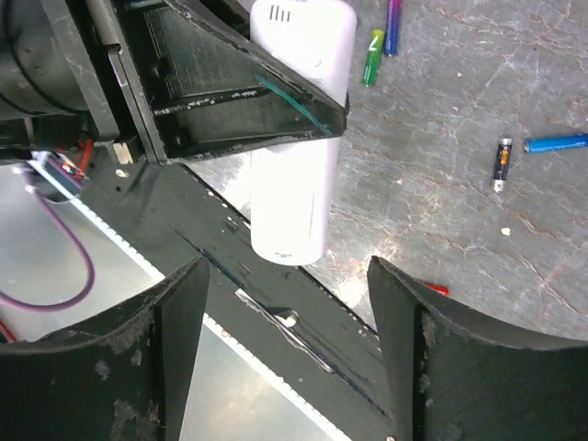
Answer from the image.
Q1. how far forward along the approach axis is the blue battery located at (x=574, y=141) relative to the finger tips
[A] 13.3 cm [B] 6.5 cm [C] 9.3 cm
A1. A

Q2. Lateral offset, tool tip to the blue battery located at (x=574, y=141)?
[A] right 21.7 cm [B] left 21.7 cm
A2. A

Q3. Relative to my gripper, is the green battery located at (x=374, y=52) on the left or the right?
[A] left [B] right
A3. B

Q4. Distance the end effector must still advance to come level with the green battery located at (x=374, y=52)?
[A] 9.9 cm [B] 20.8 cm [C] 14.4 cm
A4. B

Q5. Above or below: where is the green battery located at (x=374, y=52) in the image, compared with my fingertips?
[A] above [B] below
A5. A

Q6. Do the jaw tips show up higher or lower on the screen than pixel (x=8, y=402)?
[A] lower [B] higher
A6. B

